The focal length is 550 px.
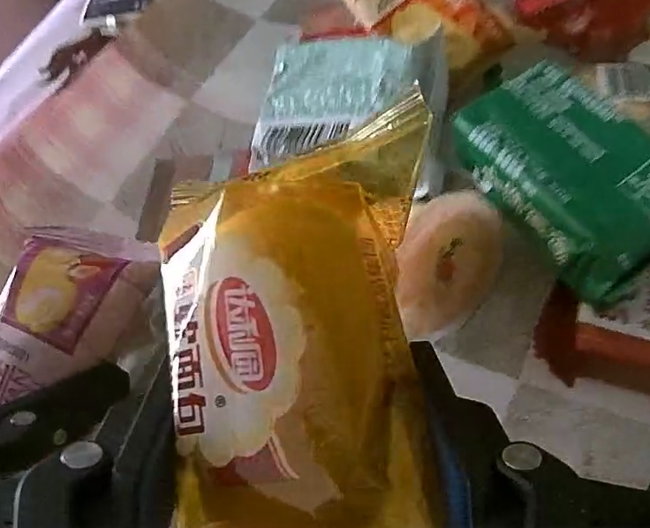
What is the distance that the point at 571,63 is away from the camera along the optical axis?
0.620ft

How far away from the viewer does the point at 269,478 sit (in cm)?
9.0

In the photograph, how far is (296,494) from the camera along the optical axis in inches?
3.54

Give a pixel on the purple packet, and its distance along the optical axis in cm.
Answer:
[56, 294], 15.3 cm

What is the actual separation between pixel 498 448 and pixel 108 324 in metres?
0.120

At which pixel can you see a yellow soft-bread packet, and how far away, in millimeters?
(285, 346), 95 millimeters

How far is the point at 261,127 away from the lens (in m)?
0.190

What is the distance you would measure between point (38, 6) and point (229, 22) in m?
0.603

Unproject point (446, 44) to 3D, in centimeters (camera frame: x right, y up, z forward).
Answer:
(4.6, 8.1, 18.8)

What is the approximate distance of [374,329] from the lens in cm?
10.2

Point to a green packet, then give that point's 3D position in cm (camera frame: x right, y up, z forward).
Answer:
(577, 169), at (6.7, 2.4, 13.2)

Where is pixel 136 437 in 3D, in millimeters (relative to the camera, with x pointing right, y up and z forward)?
(-33, -31, 89)

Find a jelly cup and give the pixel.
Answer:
(449,263)

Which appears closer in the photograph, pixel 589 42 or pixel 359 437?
pixel 359 437

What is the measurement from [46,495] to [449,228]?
0.117 m

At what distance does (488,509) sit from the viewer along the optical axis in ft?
0.246

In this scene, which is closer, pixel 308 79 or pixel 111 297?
pixel 111 297

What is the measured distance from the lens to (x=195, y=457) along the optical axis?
9.3 cm

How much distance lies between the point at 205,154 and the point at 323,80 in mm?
77

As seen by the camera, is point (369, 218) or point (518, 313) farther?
point (518, 313)

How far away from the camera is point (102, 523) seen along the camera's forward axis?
7.1 cm
